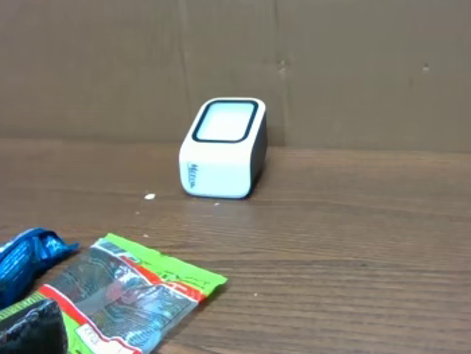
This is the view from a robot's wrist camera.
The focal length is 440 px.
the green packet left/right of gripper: left
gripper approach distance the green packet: 21.5 centimeters
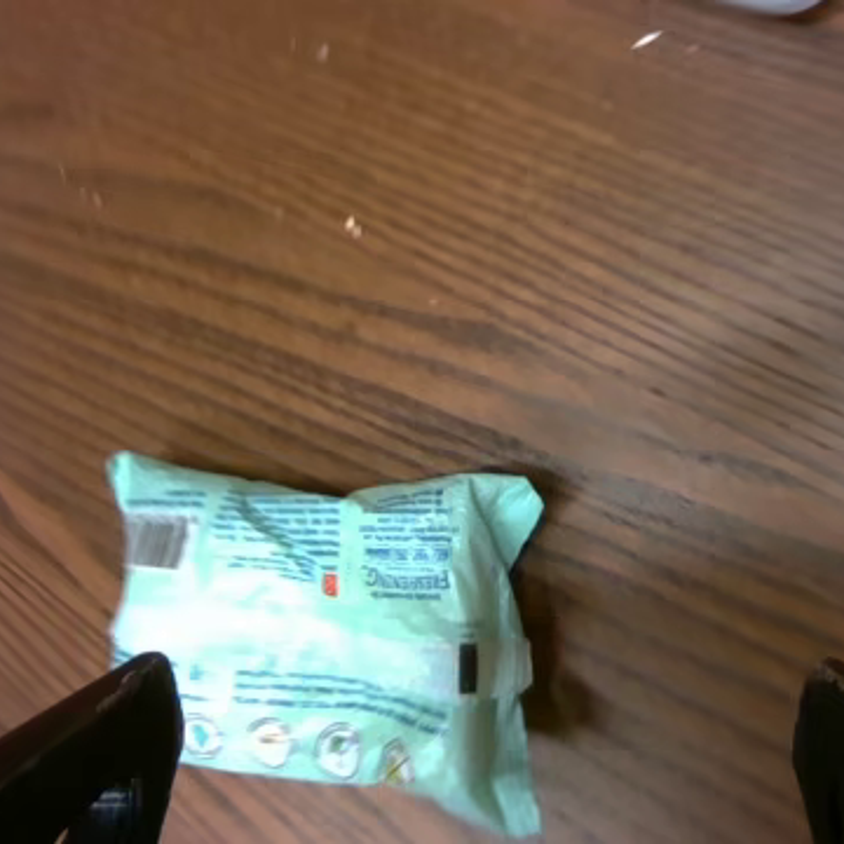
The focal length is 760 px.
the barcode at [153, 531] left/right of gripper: left
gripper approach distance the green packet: 7.0 centimeters
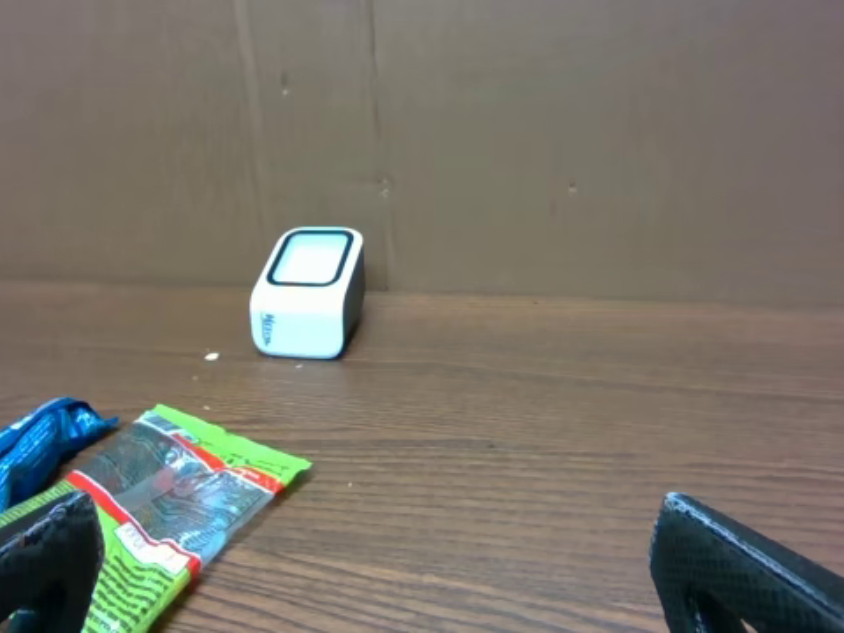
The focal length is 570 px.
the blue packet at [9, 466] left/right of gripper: left
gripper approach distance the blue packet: 21.1 centimeters
